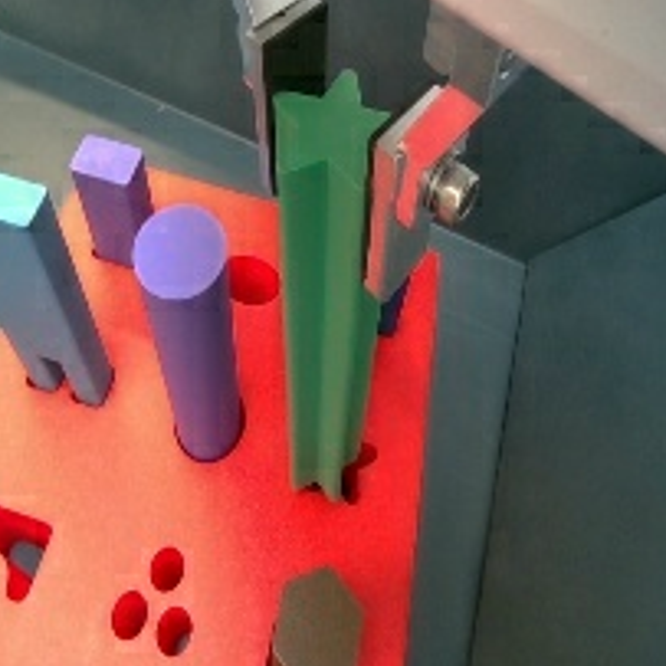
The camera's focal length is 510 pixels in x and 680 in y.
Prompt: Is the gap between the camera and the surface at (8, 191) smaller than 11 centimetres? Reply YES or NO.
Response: NO.

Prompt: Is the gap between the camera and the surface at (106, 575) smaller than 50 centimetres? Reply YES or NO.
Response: YES.

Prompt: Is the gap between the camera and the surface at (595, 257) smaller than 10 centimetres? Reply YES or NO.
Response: NO.

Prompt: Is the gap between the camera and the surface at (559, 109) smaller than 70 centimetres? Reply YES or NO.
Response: YES.

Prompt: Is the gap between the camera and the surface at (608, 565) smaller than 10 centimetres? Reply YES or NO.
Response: NO.

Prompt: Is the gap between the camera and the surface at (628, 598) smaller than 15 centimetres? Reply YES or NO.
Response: NO.

